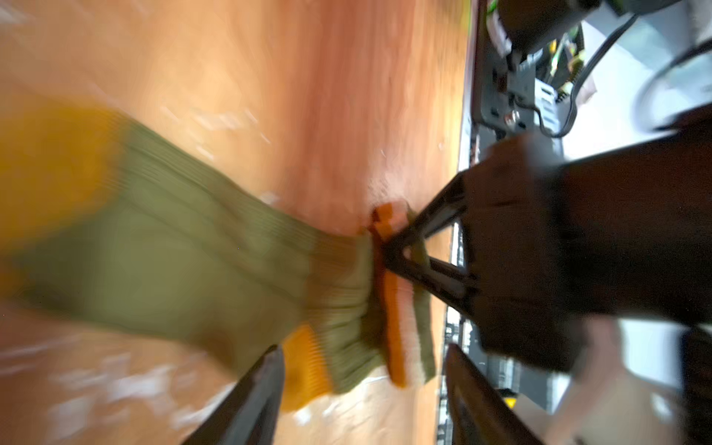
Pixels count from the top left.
**Question:** the depth at pixel x=105, y=233? (in meters)
**Answer:** 0.126

**Question:** how far is it pixel x=347, y=269 to pixel x=638, y=234
(in meters)
**Answer:** 0.132

**Question:** Estimate the true distance between pixel x=254, y=327 and pixel x=105, y=233. (in meters)
**Answer:** 0.087

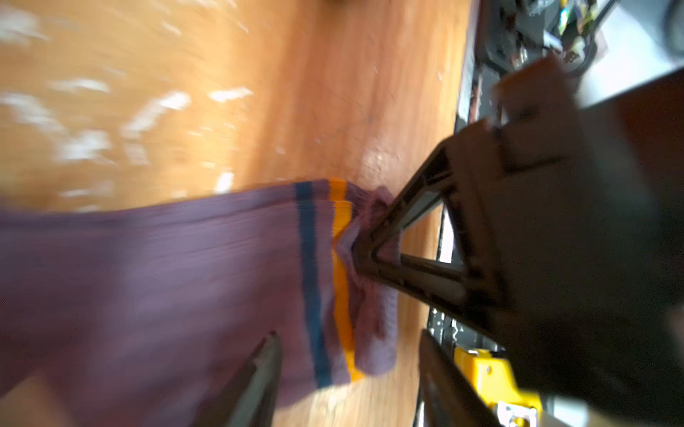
**Question:** the depth at pixel x=346, y=168? (in meters)
**Answer:** 0.149

**Question:** how far is it pixel x=350, y=80 to pixel x=149, y=49
(in meters)
**Answer:** 0.107

**Question:** Estimate the true distance between pixel x=454, y=154 and pixel x=272, y=198. (in meters)
**Answer:** 0.094

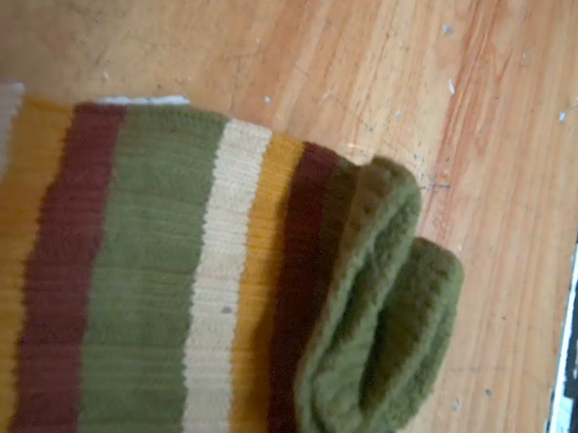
**Question:** the depth at pixel x=386, y=138? (in meters)
**Answer:** 0.116

**Question:** how far is it pixel x=386, y=138 to pixel x=40, y=65
(in meters)
**Answer:** 0.084

**Question:** Estimate the true distance between pixel x=564, y=283 and pixel x=505, y=163. (in meters)
**Answer:** 0.047

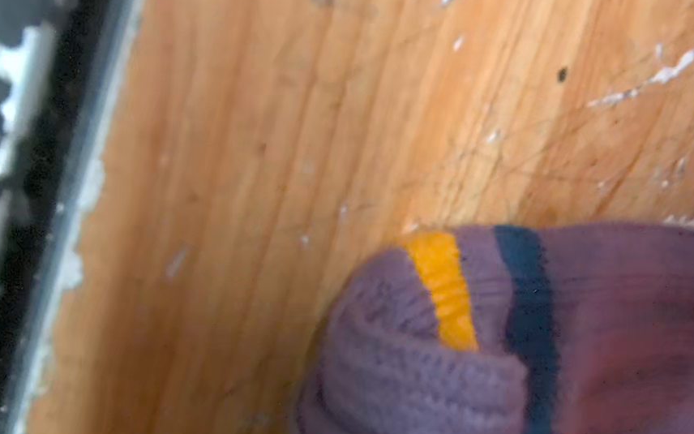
**Question:** the depth at pixel x=216, y=84? (in meters)
**Answer:** 0.071

**Question:** how far is it pixel x=496, y=7 to pixel x=689, y=125
(in meters)
**Answer:** 0.056

**Question:** Estimate the true distance between pixel x=161, y=198 and pixel x=246, y=309. (in meters)
**Answer:** 0.018

